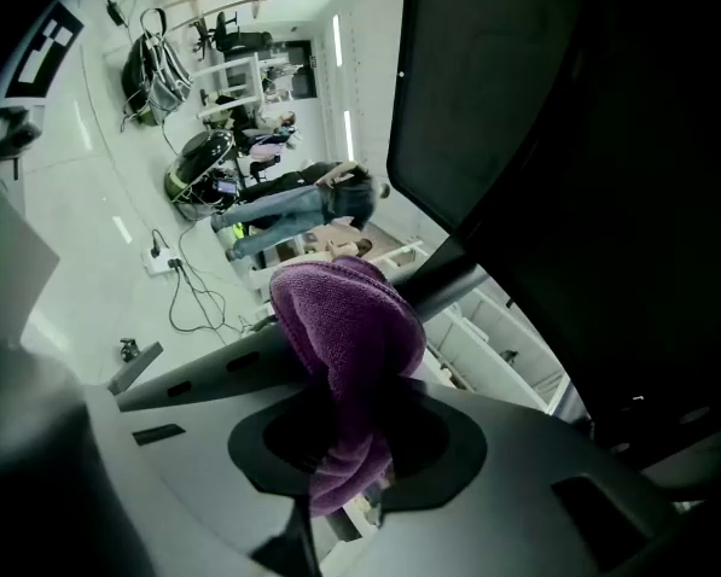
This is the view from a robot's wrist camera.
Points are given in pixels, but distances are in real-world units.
Calculate the distance from the spot at x=407, y=117 to the spot at x=412, y=337. A rough figure will do. Tell me briefly. Answer: About 0.2 meters apart.
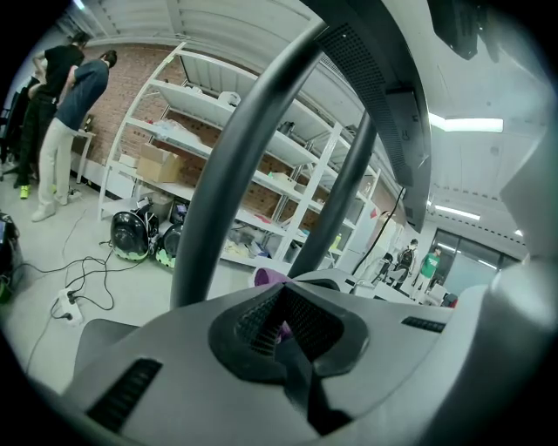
Calculate the distance from the spot at x=223, y=274 to the spot at x=308, y=180. A rough figure will do. Tell me briefly. Answer: About 1.7 meters apart.
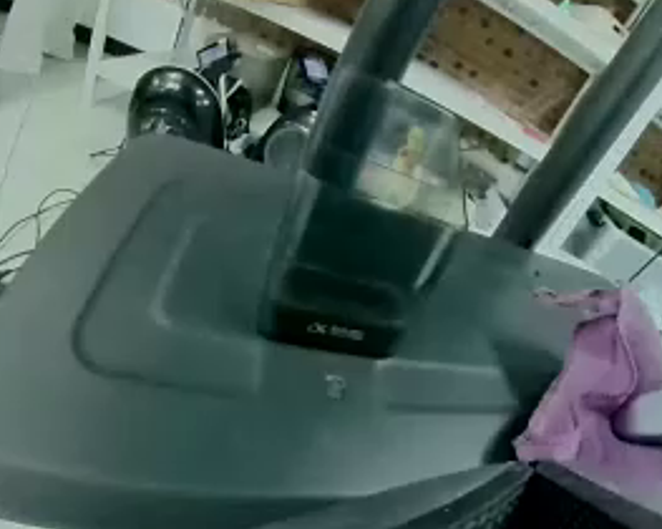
Calculate the distance from the spot at x=325, y=454 to the spot at x=514, y=426. A rough figure will do. Tell me briefly. Answer: About 0.1 meters apart.
